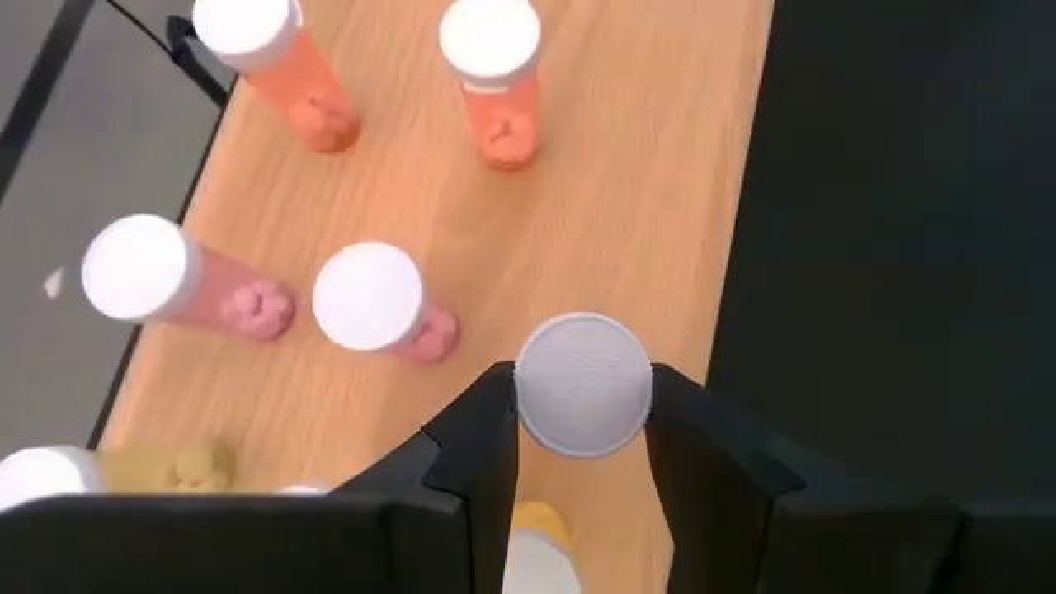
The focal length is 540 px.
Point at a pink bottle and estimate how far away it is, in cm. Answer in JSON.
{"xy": [155, 278], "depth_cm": 13.1}
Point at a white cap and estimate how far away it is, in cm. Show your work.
Pixel: (581, 368)
Opposite edges: (583, 314), (583, 457)
Size in pixels = 457 − 314 = 143 px
True size ≈ 2.7 cm
Depth = focal length × true size / size in pixels = 540 × 2.7 / 143 = 10.2 cm
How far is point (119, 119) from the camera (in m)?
1.224
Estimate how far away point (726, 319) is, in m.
0.208
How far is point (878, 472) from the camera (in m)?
0.214
